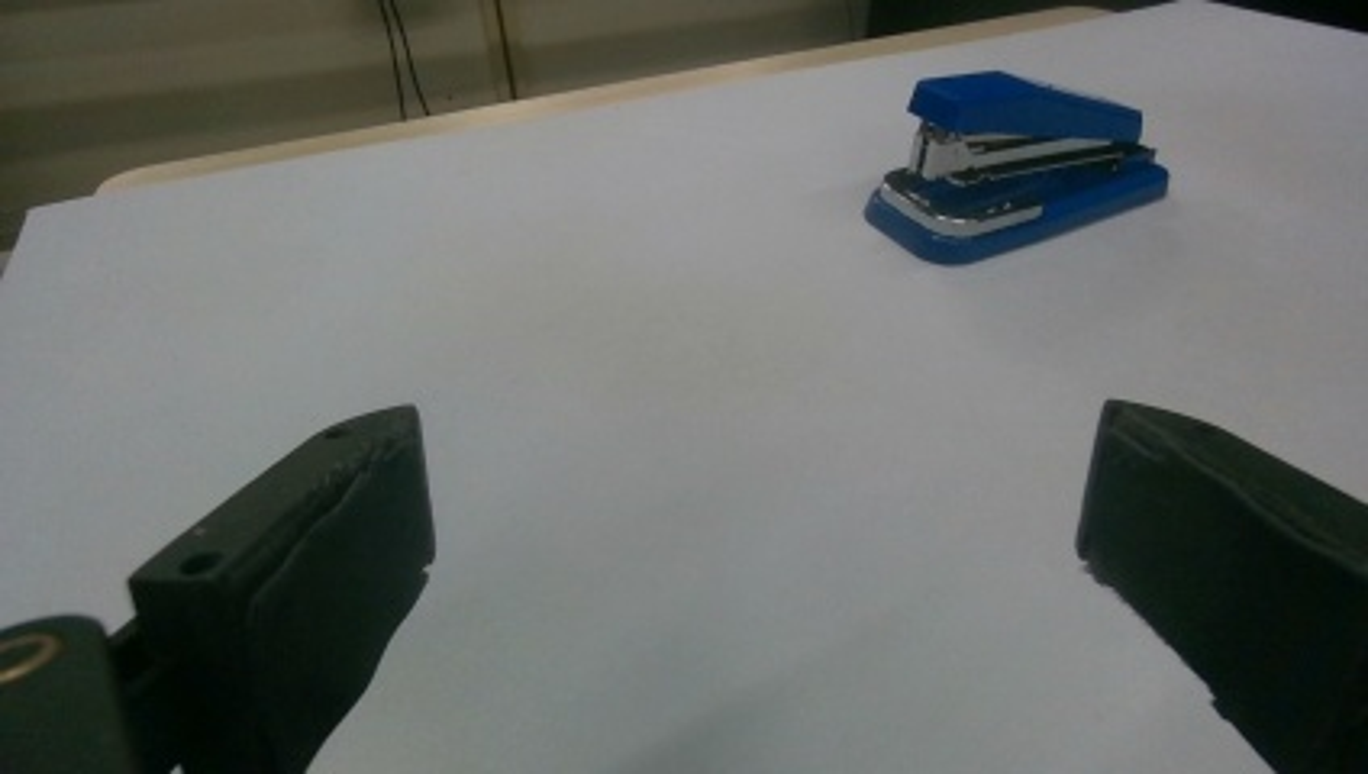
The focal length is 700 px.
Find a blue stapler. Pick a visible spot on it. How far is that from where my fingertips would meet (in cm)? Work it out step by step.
Where the fingertips would meet: at (744, 434), depth ≈ 11.4 cm
Blue stapler: at (1034, 162), depth ≈ 28.2 cm
Ahead = object depth - fingertip depth = 28.2 - 11.4 = 16.8 cm
Right of the fingertips ≈ 13.2 cm
Down from the fingertips ≈ -9.9 cm
Distance = sqrt(ahead^2 + right^2 + down^2) = sqrt(16.8^2 + 13.2^2 + (-9.9)^2) = 23.5 cm
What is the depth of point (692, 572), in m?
0.17
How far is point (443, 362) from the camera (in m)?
0.23
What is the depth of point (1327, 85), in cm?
40.9
